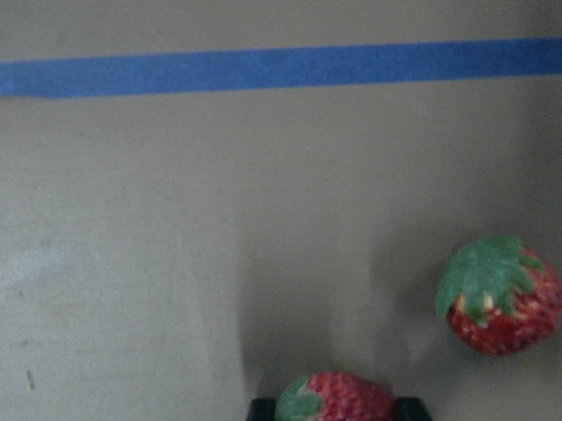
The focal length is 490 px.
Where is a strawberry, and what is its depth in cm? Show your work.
Location: (500, 297)
Edge pixels: (457, 253), (543, 339)
Apparent size = √((543 − 457)² + (339 − 253)²) = 122 px
True size ≈ 3.0 cm
Depth = focal length × true size / apparent size = 490 × 3.0 / 122 = 12.0 cm
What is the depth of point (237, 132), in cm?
13.3
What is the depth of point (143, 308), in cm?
14.2
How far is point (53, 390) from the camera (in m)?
0.15
